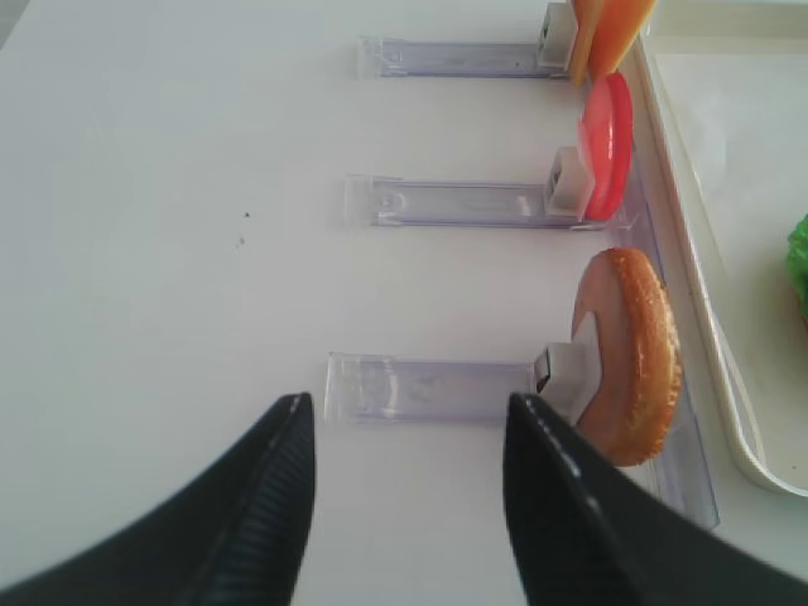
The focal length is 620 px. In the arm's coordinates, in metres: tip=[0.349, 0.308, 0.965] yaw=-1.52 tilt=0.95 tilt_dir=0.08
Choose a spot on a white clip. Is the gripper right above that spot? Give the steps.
White clip: at (571, 183)
Spot straight below the gripper: (423, 566)
Error right in the image: about 0.091 m
Error up in the image: about 0.195 m
Image right, in the arm's axes = (cos(yaw), sin(yaw)) = (cos(-1.52), sin(-1.52)) = (0.051, -0.999)
Image up, in the arm's axes = (-sin(yaw), cos(yaw)) = (0.999, 0.051)
Move = error right * image right + error up * image up = 0.091 * (0.051, -0.999) + 0.195 * (0.999, 0.051) = (0.199, -0.081) m
Target = tip + move = (0.349, 0.308) + (0.199, -0.081) = (0.548, 0.227) m
Distance to move = sqrt(0.199^2 + (-0.081)^2) = 0.215 m
Lined up (within 0.02 m)? 0.215 >= 0.02, so no
